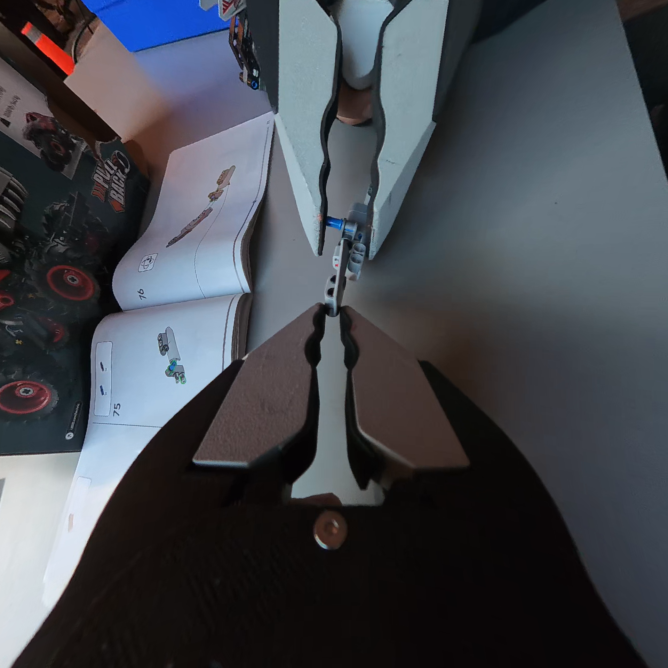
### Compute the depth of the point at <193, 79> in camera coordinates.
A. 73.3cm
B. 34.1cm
B. 34.1cm

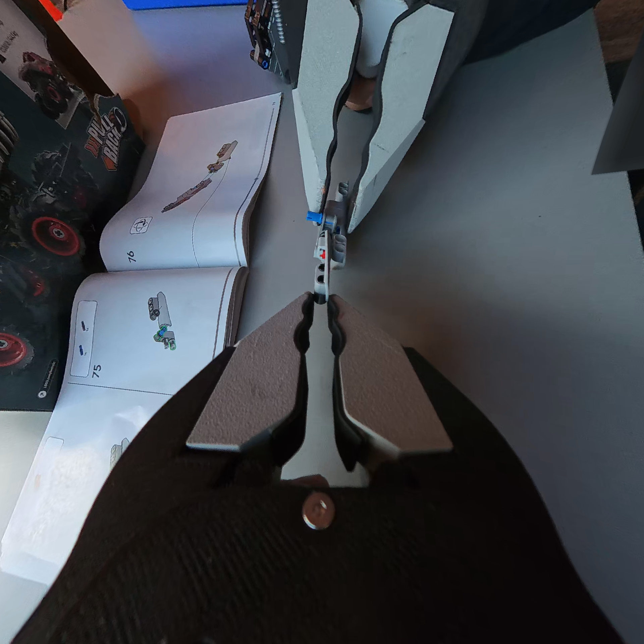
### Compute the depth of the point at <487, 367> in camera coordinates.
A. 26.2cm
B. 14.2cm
B. 14.2cm

